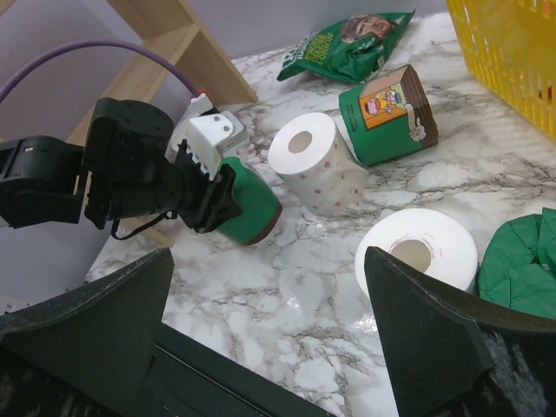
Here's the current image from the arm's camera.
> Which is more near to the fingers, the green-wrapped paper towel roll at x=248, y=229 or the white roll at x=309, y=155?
the white roll
